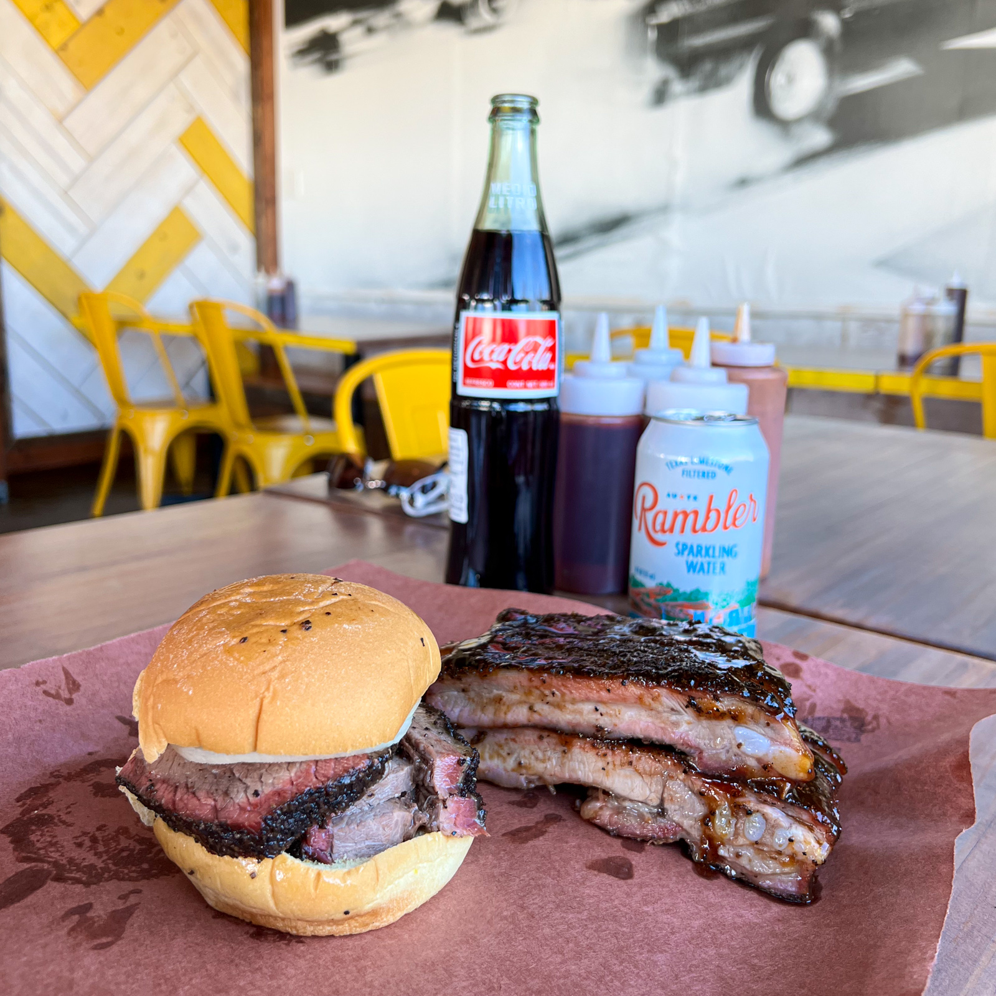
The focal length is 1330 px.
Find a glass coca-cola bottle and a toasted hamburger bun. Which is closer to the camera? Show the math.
Glass coca-cola bottle: at (506, 373), depth ≈ 70.9 cm
Toasted hamburger bun: at (318, 884), depth ≈ 51.8 cm
Depths: 51.8 < 70.9
Answer: toasted hamburger bun
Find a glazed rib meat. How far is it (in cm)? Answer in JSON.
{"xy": [629, 690], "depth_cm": 57.6}
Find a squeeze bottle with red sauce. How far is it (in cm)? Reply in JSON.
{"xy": [596, 471], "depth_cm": 75.9}
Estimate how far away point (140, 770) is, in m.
0.550
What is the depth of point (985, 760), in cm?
61.0
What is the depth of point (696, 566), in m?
0.674
